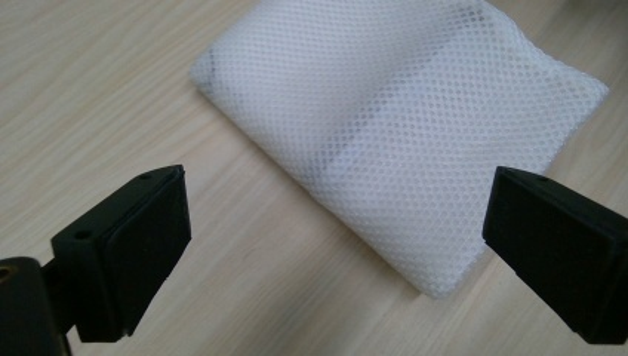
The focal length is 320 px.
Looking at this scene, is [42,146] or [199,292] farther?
[42,146]

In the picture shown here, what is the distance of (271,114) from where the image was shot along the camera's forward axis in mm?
190

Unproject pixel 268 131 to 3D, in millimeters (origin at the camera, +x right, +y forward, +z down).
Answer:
(-27, 188, -27)

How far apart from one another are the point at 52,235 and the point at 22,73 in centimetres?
11.7

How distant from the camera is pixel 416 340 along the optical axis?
162mm

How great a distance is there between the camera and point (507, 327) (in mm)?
167

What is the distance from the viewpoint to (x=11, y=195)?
0.180m

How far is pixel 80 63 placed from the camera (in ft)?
0.708

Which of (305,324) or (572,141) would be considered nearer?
(305,324)

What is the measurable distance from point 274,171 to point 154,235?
120mm

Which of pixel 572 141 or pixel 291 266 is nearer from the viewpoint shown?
pixel 291 266

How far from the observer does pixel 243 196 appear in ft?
0.612

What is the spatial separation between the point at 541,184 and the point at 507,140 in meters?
0.128

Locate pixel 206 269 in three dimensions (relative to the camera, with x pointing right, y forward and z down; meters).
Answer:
(-0.057, 0.171, 0.048)

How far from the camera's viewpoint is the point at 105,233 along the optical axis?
2.40 inches

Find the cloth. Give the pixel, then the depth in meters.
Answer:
(400, 140), 0.186 meters

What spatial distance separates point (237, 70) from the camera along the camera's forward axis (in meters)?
0.198

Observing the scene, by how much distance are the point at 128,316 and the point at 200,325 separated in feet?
0.348
